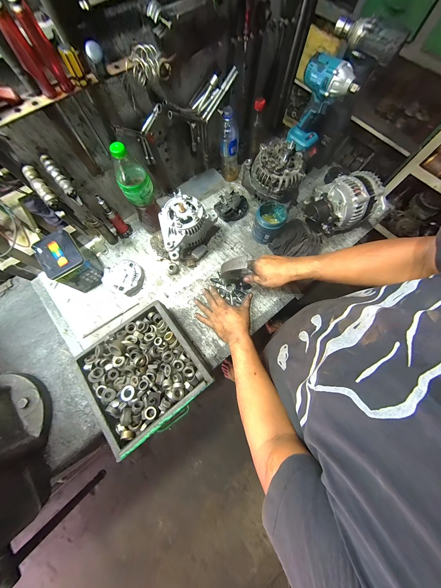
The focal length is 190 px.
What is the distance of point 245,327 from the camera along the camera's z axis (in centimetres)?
50.4

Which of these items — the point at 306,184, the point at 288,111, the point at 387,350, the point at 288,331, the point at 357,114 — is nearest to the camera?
the point at 387,350

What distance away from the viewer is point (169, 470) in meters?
1.271

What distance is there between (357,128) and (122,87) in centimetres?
149.5

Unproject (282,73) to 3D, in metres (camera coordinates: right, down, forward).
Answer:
(0.205, -0.725, 0.622)

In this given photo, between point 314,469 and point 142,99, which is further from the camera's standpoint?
point 142,99

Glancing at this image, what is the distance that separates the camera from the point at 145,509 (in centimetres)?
120.0

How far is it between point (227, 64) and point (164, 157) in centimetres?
28.0

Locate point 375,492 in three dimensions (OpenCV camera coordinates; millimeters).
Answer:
(121, 156, 149)

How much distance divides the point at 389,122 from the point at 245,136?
117.9 cm

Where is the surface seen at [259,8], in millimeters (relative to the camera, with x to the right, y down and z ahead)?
(91, -665, 441)

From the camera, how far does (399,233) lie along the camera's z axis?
114.3 centimetres

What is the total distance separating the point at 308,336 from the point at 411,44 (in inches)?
56.82

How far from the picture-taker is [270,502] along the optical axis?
238 millimetres

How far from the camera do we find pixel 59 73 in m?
0.312

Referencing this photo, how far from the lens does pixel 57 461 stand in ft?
1.585

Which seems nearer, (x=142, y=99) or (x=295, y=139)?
(x=142, y=99)

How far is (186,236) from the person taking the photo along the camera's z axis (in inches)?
21.11

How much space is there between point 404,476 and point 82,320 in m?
0.704

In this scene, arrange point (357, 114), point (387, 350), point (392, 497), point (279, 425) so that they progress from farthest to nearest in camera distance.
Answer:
point (357, 114), point (279, 425), point (387, 350), point (392, 497)

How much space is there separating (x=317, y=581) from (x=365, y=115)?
186.3 cm

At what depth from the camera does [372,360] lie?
223 millimetres
